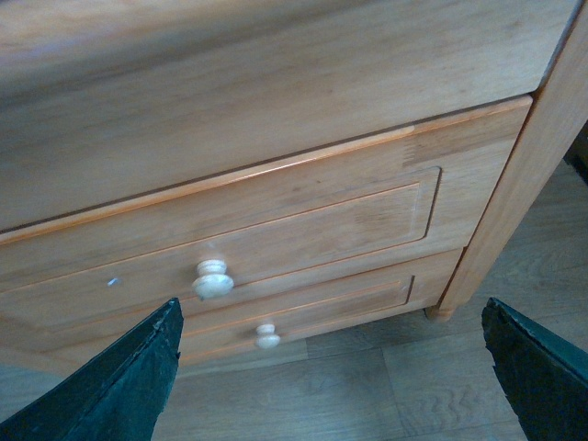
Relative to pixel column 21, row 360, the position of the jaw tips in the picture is higher.
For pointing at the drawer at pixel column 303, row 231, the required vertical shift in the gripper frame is down.
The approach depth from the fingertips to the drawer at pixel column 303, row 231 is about 11.2 centimeters.
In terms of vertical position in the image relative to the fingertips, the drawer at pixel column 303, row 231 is further up.
